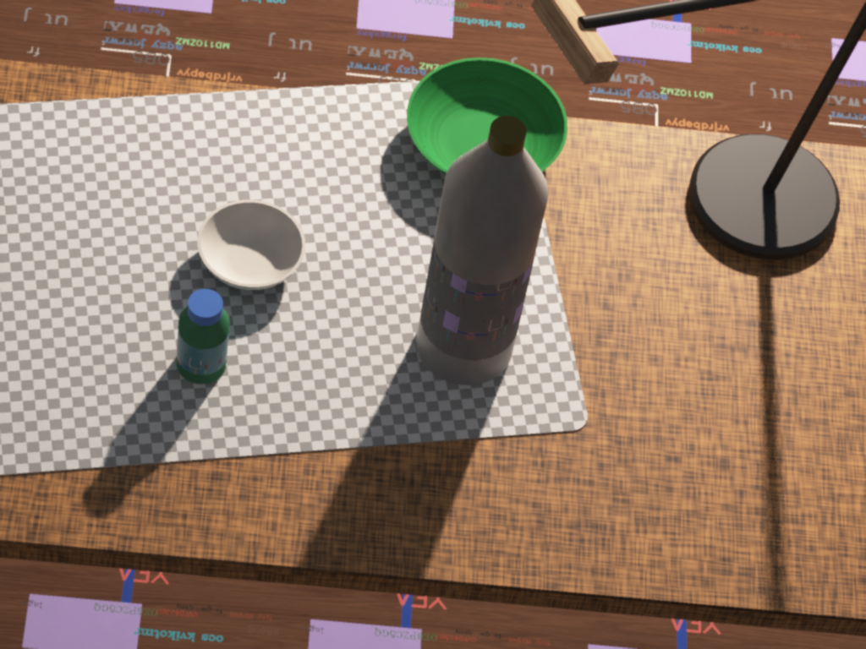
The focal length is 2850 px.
Q1. From this vantage point, how far off is the bottle at (x=203, y=338)?
(A) 4 ft
(B) 2 ft
(C) 8 ft
(D) 1 ft
A1. (C)

Q2. What's the distance to the bowl at (x=251, y=244) from the camera position?
(A) 4 ft
(B) 6 ft
(C) 9 ft
A2. (C)

Q3. The spot at pixel (x=760, y=139) is how far from the camera?
(A) 4 ft
(B) 9 ft
A3. (B)

Q4. please estimate depth for the spot at pixel (x=129, y=177)
(A) 16 ft
(B) 9 ft
(C) 52 ft
(D) 29 ft
A4. (B)

Q5. Camera distance of the spot at pixel (x=145, y=510)?
(A) 5 ft
(B) 3 ft
(C) 8 ft
(D) 2 ft
A5. (C)

Q6. how far apart the spot at pixel (x=129, y=177) and the spot at pixel (x=760, y=139)
(A) 4 ft
(B) 20 ft
(C) 2 ft
(D) 9 ft
A6. (C)

